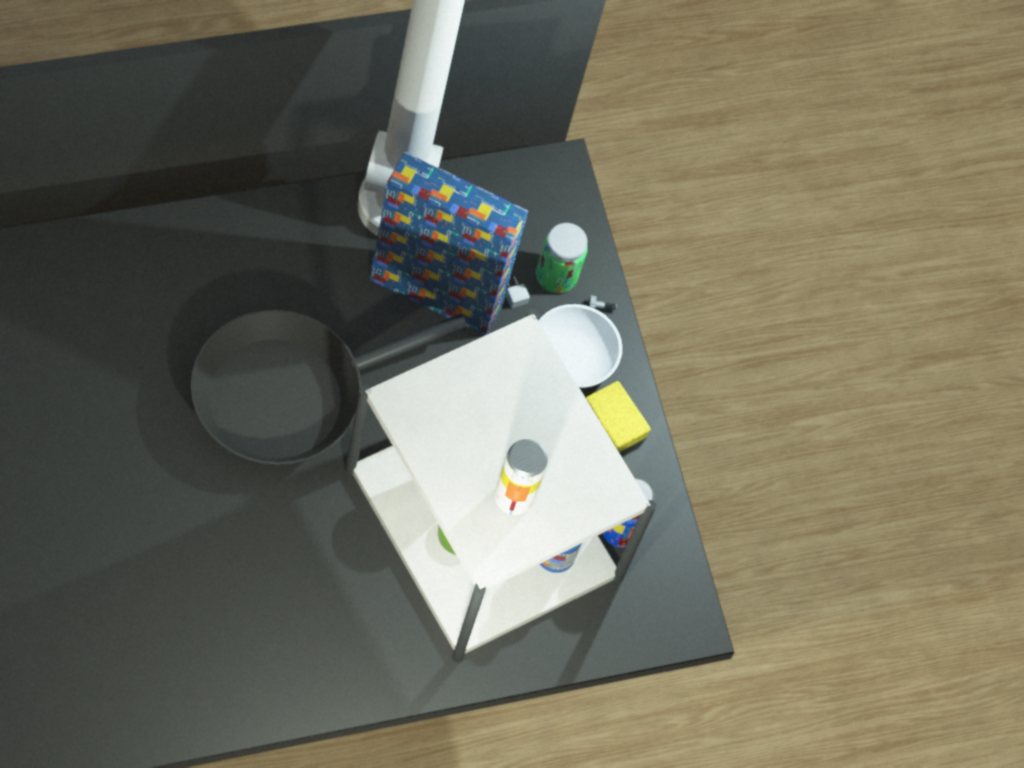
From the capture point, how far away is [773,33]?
526.2cm

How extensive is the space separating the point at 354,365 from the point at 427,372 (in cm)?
26.1

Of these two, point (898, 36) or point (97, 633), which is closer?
point (97, 633)

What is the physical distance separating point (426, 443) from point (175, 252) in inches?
23.29

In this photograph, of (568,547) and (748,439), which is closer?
(568,547)

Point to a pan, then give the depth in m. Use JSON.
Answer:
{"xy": [286, 383], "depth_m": 3.909}

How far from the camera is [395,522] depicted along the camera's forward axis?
3.826 meters

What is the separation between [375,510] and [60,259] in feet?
1.944

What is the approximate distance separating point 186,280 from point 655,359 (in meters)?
1.217

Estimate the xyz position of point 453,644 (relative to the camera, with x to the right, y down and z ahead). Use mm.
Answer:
(-80, 358, 3764)

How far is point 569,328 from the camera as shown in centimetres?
399.6

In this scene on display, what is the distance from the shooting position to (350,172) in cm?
422.6

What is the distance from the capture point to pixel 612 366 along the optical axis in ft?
12.974

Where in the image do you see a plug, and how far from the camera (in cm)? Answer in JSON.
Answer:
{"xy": [517, 295], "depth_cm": 399.5}

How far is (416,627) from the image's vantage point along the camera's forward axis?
12.406 feet

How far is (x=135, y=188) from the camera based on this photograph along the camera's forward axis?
4106mm

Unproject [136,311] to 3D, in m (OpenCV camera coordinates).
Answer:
(-0.539, -0.104, 3.931)

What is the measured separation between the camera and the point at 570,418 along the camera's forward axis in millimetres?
3652

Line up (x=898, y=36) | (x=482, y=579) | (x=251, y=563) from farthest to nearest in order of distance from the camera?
(x=898, y=36)
(x=251, y=563)
(x=482, y=579)
